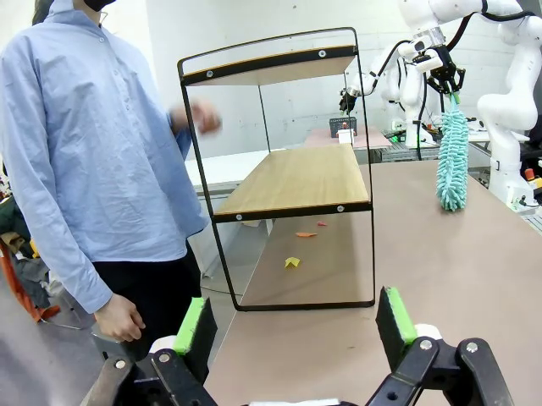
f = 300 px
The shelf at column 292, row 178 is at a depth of 484 millimetres.
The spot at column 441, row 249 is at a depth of 503 millimetres.
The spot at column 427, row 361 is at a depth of 85 millimetres.
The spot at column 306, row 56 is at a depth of 292 millimetres.
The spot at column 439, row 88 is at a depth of 722 millimetres.
